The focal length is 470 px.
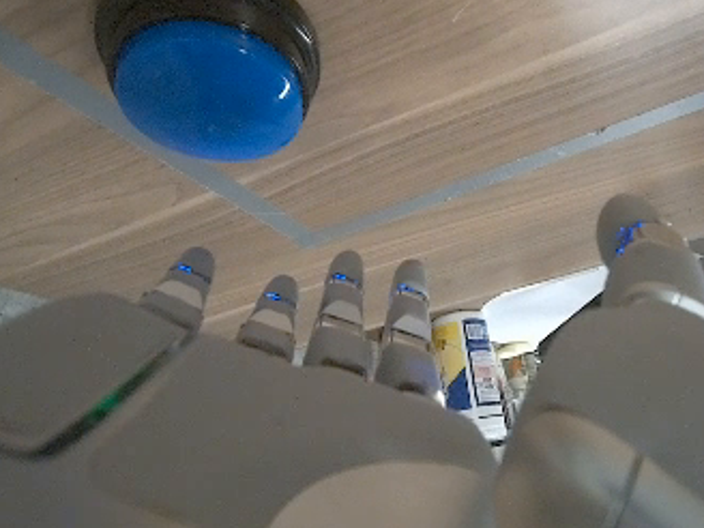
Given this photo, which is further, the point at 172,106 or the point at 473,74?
the point at 473,74

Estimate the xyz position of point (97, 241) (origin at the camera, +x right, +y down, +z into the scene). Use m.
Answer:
(-0.173, -0.015, 0.371)

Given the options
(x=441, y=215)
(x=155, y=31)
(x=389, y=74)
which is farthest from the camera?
(x=441, y=215)

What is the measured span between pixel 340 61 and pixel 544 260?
33.4 cm

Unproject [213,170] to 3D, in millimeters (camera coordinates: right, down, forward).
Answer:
(-79, -52, 301)

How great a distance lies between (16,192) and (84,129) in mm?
76

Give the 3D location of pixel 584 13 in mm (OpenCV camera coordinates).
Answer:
(109, -109, 205)

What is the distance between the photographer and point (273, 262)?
16.78 inches

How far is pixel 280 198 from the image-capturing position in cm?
33.3

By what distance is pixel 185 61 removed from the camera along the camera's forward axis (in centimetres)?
18.9

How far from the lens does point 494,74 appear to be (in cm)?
23.7

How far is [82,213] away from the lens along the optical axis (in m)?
0.337

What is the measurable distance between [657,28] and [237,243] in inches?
12.21

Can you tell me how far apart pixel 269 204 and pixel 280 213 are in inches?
0.54

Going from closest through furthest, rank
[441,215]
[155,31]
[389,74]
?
[155,31] < [389,74] < [441,215]

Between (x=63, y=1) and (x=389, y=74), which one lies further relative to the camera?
(x=389, y=74)

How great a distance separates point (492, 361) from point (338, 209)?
1.863 feet

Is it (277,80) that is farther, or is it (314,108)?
(314,108)

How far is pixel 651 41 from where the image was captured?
0.219m

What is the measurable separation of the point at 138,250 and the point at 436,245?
234 mm

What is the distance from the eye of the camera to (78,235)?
14.22 inches

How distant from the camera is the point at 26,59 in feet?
0.741

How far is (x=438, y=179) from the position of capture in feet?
1.054
